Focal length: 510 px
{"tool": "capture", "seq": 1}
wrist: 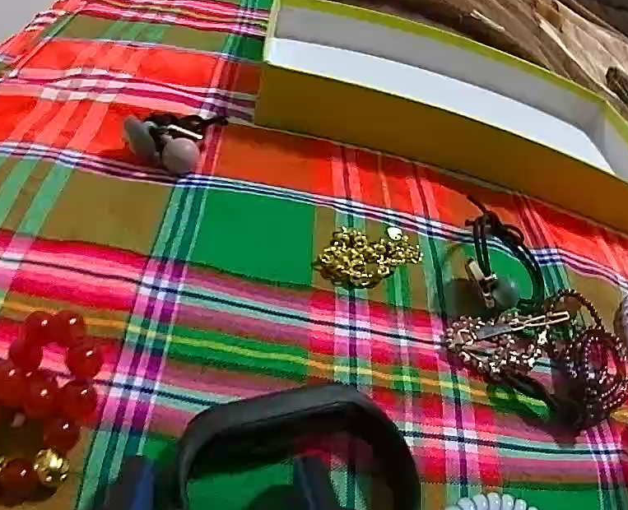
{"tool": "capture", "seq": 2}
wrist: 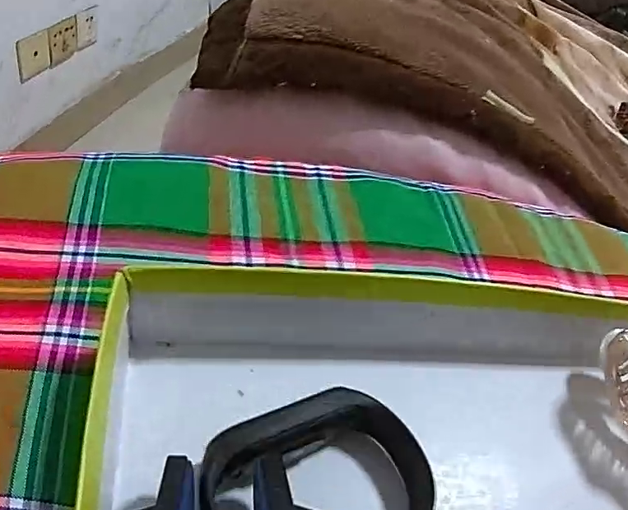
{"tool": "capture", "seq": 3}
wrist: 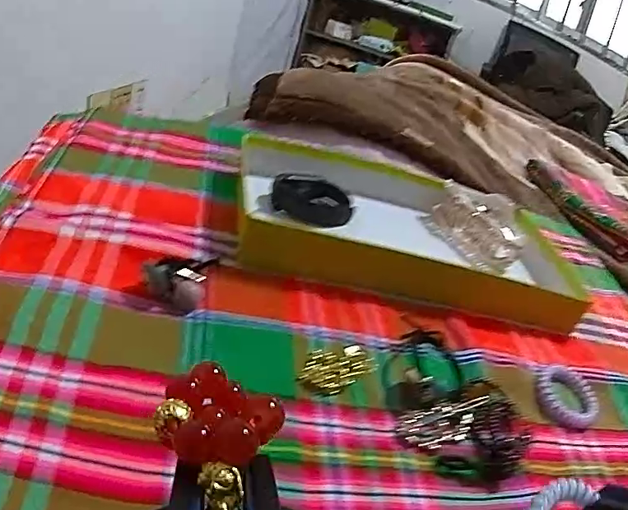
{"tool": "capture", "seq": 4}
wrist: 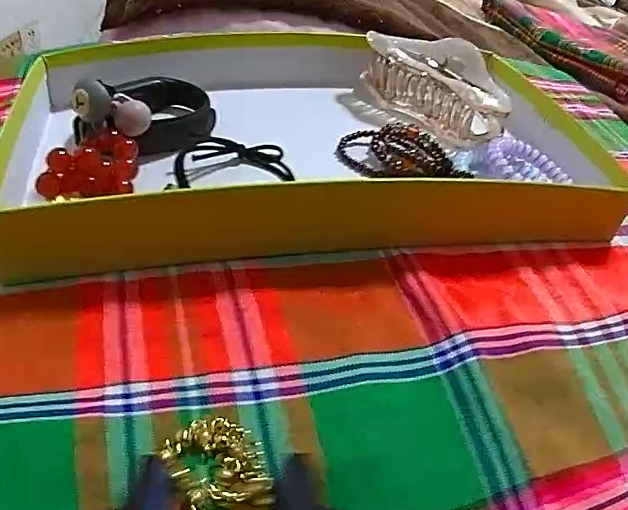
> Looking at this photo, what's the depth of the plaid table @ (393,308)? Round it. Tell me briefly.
Around 17 cm.
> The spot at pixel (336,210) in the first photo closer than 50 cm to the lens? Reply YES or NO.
YES
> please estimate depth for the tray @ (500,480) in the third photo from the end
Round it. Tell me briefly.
15 cm from the camera.
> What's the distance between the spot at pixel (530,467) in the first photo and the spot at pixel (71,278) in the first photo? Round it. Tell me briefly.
Close to 16 cm.
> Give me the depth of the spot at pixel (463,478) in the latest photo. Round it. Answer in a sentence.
I'd estimate 13 cm.
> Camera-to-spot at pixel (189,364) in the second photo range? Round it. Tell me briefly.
Roughly 15 cm.
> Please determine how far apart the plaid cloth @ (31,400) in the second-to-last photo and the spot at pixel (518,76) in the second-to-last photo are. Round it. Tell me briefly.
~254 cm
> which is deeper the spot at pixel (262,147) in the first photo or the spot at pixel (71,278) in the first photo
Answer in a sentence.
It's the spot at pixel (262,147) in the first photo.
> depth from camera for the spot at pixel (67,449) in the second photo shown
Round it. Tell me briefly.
Looks like 12 cm.
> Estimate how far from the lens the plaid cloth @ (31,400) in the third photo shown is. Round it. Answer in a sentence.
I'd say 18 cm.
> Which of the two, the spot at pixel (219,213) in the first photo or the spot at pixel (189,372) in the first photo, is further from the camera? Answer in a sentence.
That would be the spot at pixel (219,213) in the first photo.
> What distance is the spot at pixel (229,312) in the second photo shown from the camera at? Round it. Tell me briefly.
15 cm, roughly.
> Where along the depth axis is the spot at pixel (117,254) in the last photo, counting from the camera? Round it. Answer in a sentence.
Its depth is about 16 cm.
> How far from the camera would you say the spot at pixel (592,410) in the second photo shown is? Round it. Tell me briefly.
Depth: 18 cm.
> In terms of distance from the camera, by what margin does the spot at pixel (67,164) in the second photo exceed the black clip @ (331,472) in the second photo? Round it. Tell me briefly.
Around 7 cm, I think.
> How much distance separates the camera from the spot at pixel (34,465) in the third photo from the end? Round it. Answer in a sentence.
The depth is 12 cm.
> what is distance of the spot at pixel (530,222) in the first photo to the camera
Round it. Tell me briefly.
Around 24 cm.
